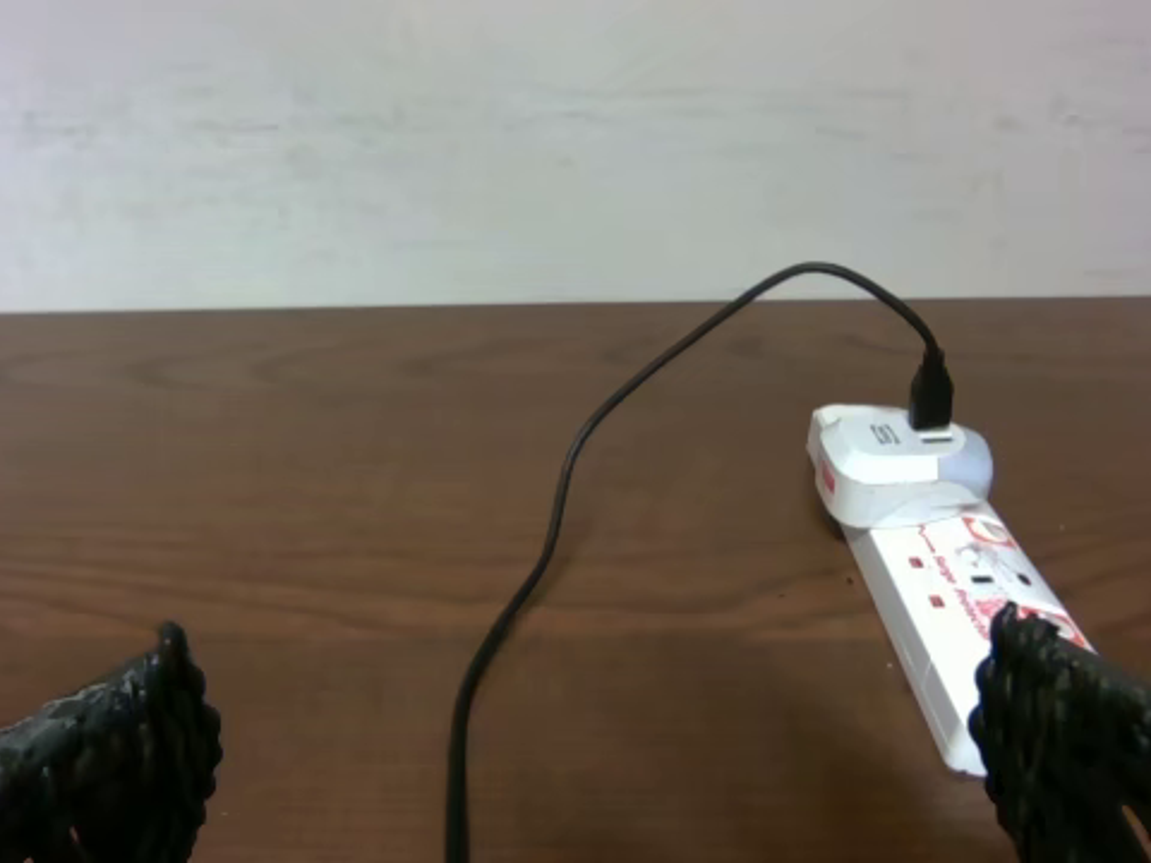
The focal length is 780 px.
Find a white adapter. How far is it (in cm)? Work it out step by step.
Position in the image: (902, 478)
Edges: (876, 602), (1012, 538)
Size in pixels = sqrt((1012 - 876)^2 + (602 - 538)^2) = 150 px
True size: about 6.3 cm
Distance = focal length * true size / size in pixels = 780 * 6.3 / 150 = 32.8 cm
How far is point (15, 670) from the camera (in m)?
0.311
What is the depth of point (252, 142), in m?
0.555
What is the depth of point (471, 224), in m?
0.586
